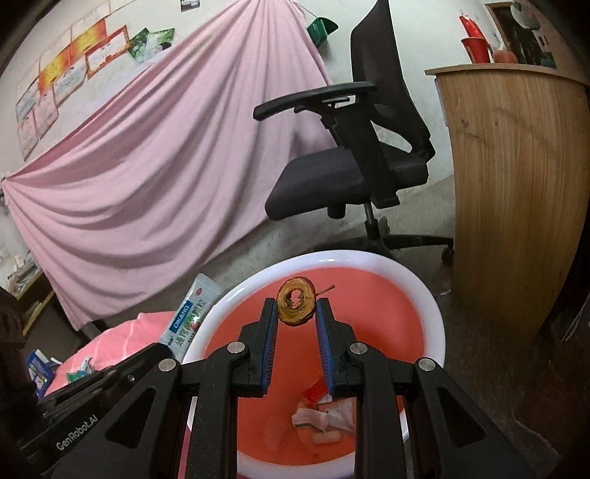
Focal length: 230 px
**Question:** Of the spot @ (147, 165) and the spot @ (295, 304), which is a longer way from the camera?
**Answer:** spot @ (147, 165)

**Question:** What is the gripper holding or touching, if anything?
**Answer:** A small brown, ring-like dried piece

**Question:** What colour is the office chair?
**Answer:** The office chair is black.

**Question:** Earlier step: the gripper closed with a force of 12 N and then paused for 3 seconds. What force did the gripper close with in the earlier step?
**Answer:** 12 N

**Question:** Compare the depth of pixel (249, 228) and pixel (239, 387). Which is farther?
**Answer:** pixel (249, 228)

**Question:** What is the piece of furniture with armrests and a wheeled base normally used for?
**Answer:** Sitting on

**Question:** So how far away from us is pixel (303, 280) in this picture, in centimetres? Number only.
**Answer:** 12.4

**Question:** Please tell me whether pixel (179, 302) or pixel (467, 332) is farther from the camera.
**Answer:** pixel (179, 302)

